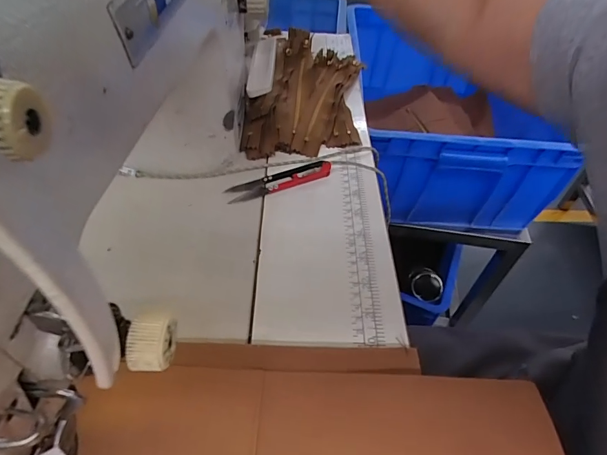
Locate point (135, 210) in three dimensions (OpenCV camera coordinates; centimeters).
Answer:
(-14.7, -1.5, 34.0)

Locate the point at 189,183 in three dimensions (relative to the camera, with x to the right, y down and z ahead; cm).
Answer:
(-10.9, -4.2, 37.1)

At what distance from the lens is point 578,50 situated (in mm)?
257

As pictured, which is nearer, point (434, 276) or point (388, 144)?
point (388, 144)

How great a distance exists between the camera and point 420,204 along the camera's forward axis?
65.7 centimetres

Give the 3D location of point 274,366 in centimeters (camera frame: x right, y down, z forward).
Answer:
(-1.9, 9.1, 25.5)

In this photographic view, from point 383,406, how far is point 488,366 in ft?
0.844

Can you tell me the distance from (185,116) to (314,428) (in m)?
0.254

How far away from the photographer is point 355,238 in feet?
1.101

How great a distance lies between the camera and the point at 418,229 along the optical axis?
0.714 metres

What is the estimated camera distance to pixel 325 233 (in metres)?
0.337

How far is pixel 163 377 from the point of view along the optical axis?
24.3cm

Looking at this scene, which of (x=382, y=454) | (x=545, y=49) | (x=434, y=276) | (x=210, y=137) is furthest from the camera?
(x=434, y=276)

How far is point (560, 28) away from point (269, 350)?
0.297m

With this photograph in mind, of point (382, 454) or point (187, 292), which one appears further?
point (187, 292)

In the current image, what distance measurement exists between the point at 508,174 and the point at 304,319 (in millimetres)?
467

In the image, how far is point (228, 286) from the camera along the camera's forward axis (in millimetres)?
303

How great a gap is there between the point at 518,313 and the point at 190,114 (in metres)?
1.107

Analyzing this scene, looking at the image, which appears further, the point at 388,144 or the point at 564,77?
the point at 388,144

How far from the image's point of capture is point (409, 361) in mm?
262

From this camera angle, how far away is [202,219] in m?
0.342

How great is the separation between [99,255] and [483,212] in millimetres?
598

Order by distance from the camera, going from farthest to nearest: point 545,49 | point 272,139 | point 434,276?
point 434,276, point 272,139, point 545,49
